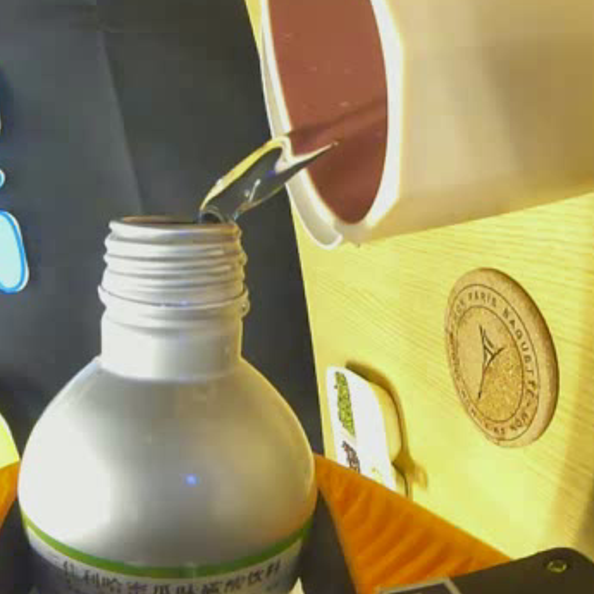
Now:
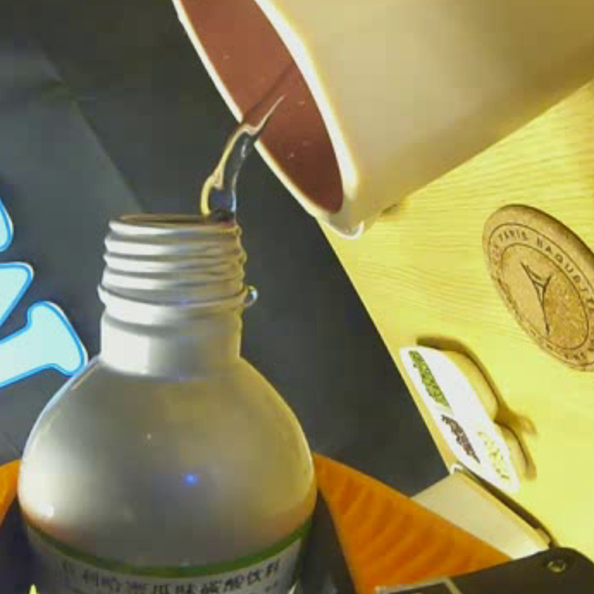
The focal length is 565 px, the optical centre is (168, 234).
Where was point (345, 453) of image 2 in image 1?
hidden
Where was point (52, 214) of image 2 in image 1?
[41, 130]
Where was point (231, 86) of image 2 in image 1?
[282, 68]
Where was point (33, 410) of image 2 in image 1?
out of view
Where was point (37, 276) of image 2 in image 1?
[6, 184]
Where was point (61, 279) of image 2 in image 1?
[28, 196]
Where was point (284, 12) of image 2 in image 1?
[391, 14]
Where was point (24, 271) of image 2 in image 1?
out of view
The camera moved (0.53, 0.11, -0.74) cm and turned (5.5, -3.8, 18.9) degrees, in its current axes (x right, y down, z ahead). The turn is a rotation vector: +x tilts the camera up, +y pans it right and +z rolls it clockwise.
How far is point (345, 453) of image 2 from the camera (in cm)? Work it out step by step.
Match in image 1: hidden, so can't triangulate
Estimated depth ≈ 67.3 cm
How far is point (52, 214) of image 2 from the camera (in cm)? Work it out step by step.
Match in image 1: (41, 130)
Lens distortion: too large to triangulate
Estimated depth ≈ 70.5 cm
